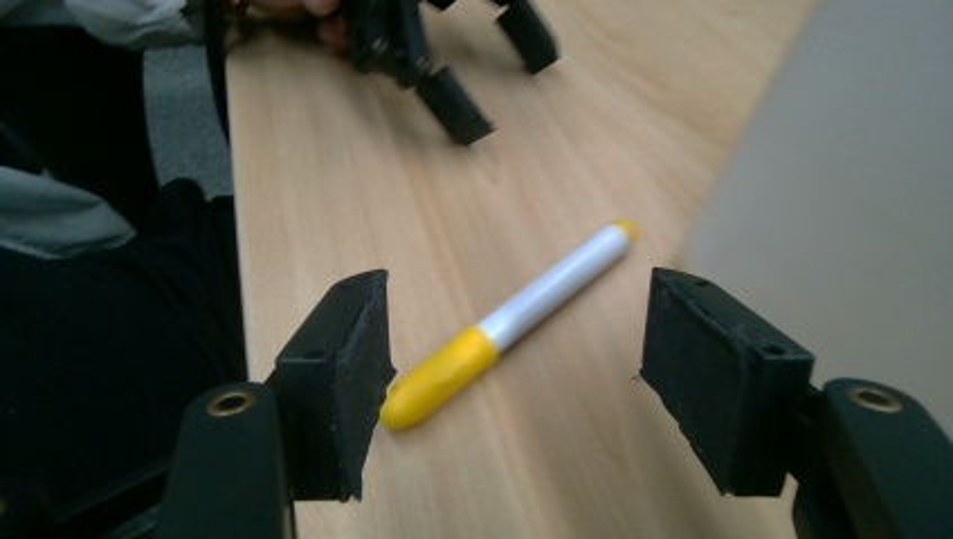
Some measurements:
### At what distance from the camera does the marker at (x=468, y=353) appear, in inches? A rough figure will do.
7 in

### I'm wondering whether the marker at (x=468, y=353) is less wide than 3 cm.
yes

